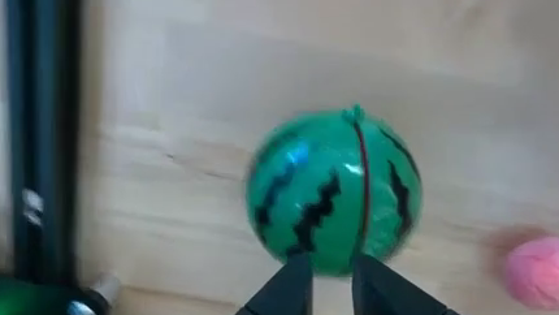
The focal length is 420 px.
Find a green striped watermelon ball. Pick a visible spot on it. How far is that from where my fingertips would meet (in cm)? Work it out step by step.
Where the fingertips would meet: at (340, 277), depth ≈ 11.0 cm
Green striped watermelon ball: at (336, 191), depth ≈ 13.2 cm
Forward = object depth - fingertip depth = 13.2 - 11.0 = 2.2 cm
Right of the fingertips ≈ 0.1 cm
Down from the fingertips ≈ -2.3 cm
Straight-line distance = √(forward² + right² + down²) = √(2.2² + 0.1² + (-2.3)²) = 3.2 cm
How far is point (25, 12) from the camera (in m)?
0.156
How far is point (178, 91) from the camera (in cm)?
17.8
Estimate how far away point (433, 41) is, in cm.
16.8
